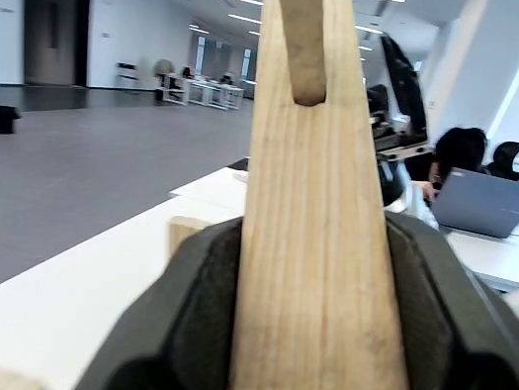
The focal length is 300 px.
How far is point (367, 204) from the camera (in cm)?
8.7
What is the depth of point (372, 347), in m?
0.070
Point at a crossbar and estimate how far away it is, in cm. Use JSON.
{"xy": [302, 27], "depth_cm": 8.4}
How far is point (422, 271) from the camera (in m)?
0.062
